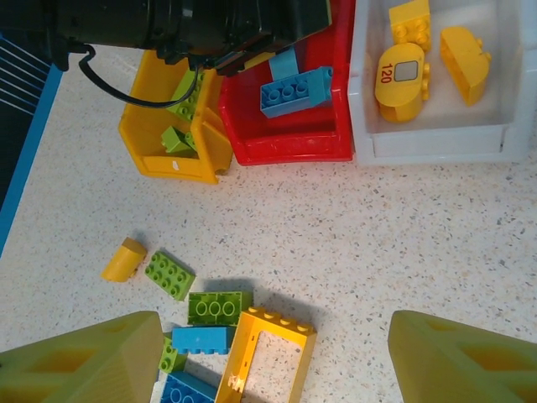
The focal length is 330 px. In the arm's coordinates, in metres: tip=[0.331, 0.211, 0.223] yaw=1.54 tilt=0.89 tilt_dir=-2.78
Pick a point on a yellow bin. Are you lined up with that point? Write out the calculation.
Yellow bin: at (151, 159)
Spot straight below the gripper: (384, 321)
Error right in the picture ≈ -0.234 m
Error up in the picture ≈ 0.182 m
Picture right, in the arm's axes = (cos(yaw), sin(yaw)) = (cos(1.54), sin(1.54)) = (0.031, 1.000)
Picture up, in the arm's axes = (-sin(yaw), cos(yaw)) = (-1.000, 0.031)
Move = error right * picture right + error up * picture up = -0.234 * (0.031, 1.000) + 0.182 * (-1.000, 0.031) = (-0.189, -0.228) m
Goal = tip + move = (0.331, 0.211) + (-0.189, -0.228) = (0.142, -0.017) m
Length of the move = sqrt((-0.189)^2 + (-0.228)^2) = 0.296 m
Lined up (within 0.02 m)? 0.296 >= 0.02, so no
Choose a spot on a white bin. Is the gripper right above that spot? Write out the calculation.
White bin: at (436, 141)
Spot straight below the gripper: (384, 321)
Error right in the picture ≈ 0.061 m
Error up in the picture ≈ 0.130 m
Picture right, in the arm's axes = (cos(yaw), sin(yaw)) = (cos(1.54), sin(1.54)) = (0.031, 1.000)
Picture up, in the arm's axes = (-sin(yaw), cos(yaw)) = (-1.000, 0.031)
Move = error right * picture right + error up * picture up = 0.061 * (0.031, 1.000) + 0.130 * (-1.000, 0.031) = (-0.128, 0.065) m
Goal = tip + move = (0.331, 0.211) + (-0.128, 0.065) = (0.203, 0.276) m
Length of the move = sqrt((-0.128)^2 + 0.065^2) = 0.144 m
Lined up (within 0.02 m)? 0.144 >= 0.02, so no
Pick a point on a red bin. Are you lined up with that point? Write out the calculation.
Red bin: at (285, 143)
Spot straight below the gripper: (384, 321)
Error right in the picture ≈ -0.064 m
Error up in the picture ≈ 0.160 m
Picture right, in the arm's axes = (cos(yaw), sin(yaw)) = (cos(1.54), sin(1.54)) = (0.031, 1.000)
Picture up, in the arm's axes = (-sin(yaw), cos(yaw)) = (-1.000, 0.031)
Move = error right * picture right + error up * picture up = -0.064 * (0.031, 1.000) + 0.160 * (-1.000, 0.031) = (-0.162, -0.059) m
Goal = tip + move = (0.331, 0.211) + (-0.162, -0.059) = (0.169, 0.152) m
Length of the move = sqrt((-0.162)^2 + (-0.059)^2) = 0.172 m
Lined up (within 0.02 m)? 0.172 >= 0.02, so no
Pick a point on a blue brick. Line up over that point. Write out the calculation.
Blue brick: at (295, 91)
Spot straight below the gripper: (384, 321)
Error right in the picture ≈ -0.058 m
Error up in the picture ≈ 0.231 m
Picture right, in the arm's axes = (cos(yaw), sin(yaw)) = (cos(1.54), sin(1.54)) = (0.031, 1.000)
Picture up, in the arm's axes = (-sin(yaw), cos(yaw)) = (-1.000, 0.031)
Move = error right * picture right + error up * picture up = -0.058 * (0.031, 1.000) + 0.231 * (-1.000, 0.031) = (-0.233, -0.051) m
Goal = tip + move = (0.331, 0.211) + (-0.233, -0.051) = (0.098, 0.160) m
Length of the move = sqrt((-0.233)^2 + (-0.051)^2) = 0.239 m
Lined up before the move (within 0.02 m)? 0.239 >= 0.02, so no
